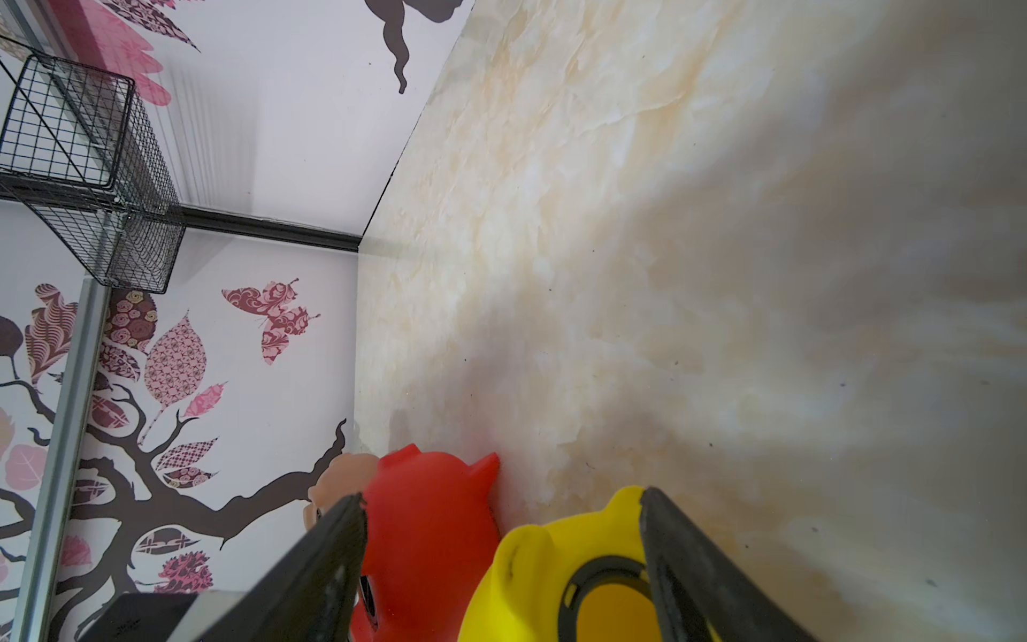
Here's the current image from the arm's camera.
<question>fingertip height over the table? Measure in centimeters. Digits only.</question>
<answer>10.1</answer>
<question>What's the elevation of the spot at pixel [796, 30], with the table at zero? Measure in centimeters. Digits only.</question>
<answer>0.0</answer>
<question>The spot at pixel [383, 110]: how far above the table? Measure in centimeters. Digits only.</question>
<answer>3.9</answer>
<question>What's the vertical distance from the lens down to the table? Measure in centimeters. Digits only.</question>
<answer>15.5</answer>
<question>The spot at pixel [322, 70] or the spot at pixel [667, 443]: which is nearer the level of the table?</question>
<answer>spot at pixel [667, 443]</answer>
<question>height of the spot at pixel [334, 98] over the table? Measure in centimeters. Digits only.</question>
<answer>10.7</answer>
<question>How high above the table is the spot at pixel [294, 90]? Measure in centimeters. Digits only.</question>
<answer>15.9</answer>
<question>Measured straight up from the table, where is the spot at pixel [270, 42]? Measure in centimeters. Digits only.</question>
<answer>19.0</answer>
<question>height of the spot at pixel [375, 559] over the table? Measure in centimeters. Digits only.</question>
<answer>9.7</answer>
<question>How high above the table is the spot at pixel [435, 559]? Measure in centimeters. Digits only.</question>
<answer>6.4</answer>
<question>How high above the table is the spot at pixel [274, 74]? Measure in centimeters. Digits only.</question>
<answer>18.5</answer>
